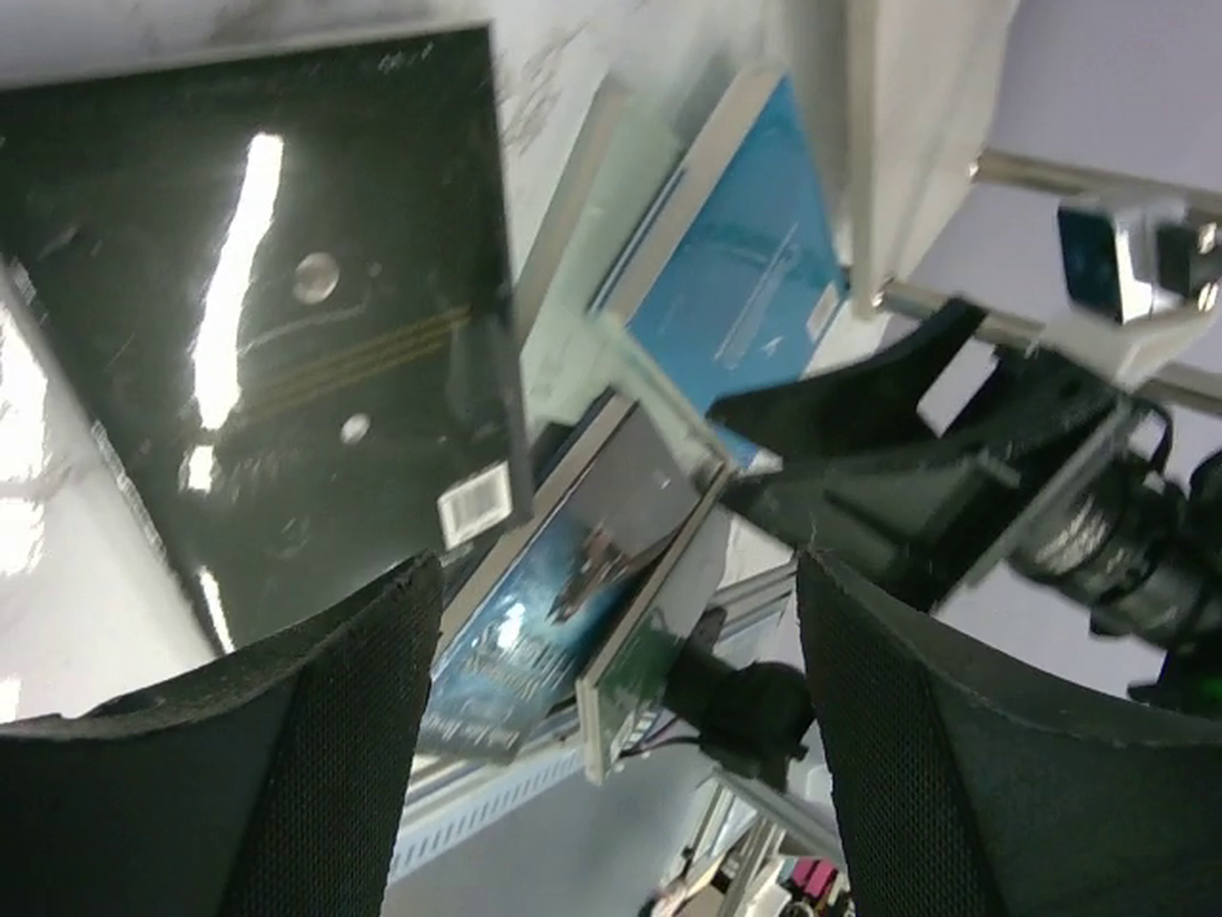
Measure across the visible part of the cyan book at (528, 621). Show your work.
Real size ≈ 21.4 cm
Endpoints: (442, 754), (654, 429)
Size in the image = √((654 - 442)² + (754 - 429)²) = 388 px
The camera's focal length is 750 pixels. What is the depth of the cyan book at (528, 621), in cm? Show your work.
Depth = focal length × real size / size in the image = 750 × 21.4 / 388 = 41.4 cm
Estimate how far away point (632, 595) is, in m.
0.501
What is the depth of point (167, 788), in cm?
5.8
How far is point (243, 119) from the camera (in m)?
0.201
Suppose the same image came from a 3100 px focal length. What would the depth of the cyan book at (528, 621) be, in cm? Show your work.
Depth = focal length × real size / size in the image = 3100 × 21.4 / 388 = 171.0 cm
